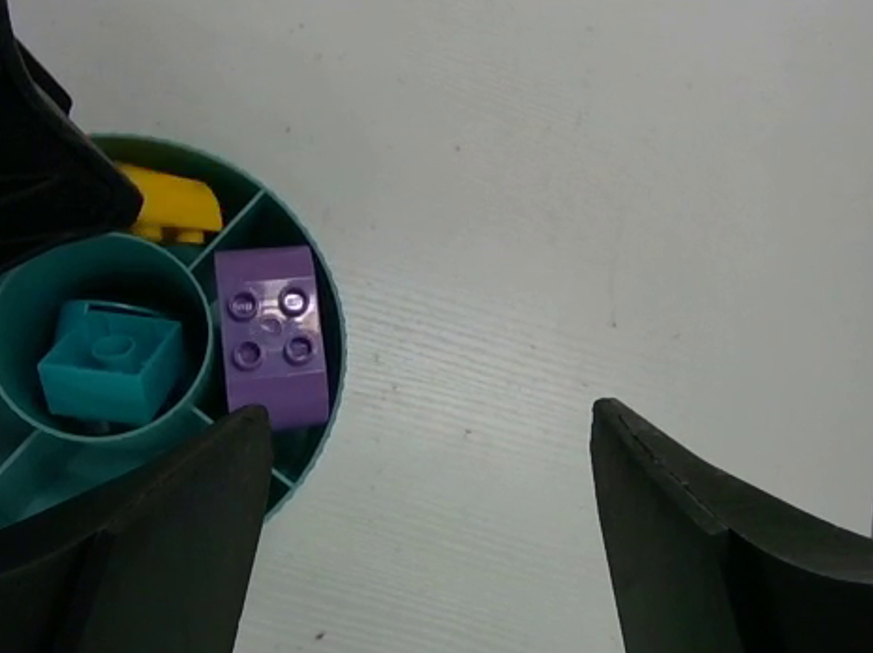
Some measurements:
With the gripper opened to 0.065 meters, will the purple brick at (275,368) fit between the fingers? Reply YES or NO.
YES

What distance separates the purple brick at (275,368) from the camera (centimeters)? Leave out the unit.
23.4

